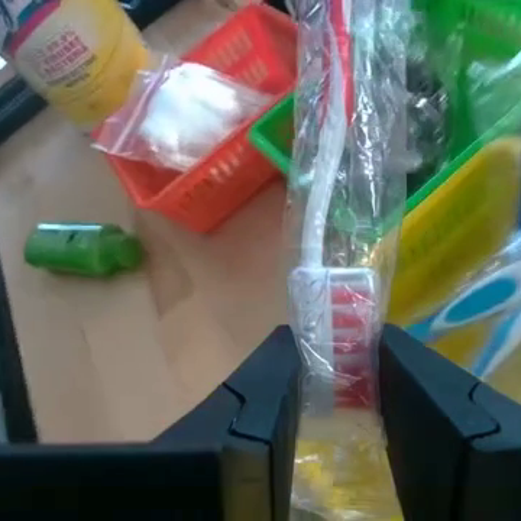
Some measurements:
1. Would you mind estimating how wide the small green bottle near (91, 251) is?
It measures about 0.038 metres.
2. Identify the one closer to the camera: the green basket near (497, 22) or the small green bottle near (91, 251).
The green basket is the nearer one.
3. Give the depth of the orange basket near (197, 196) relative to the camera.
It's 0.288 metres away.
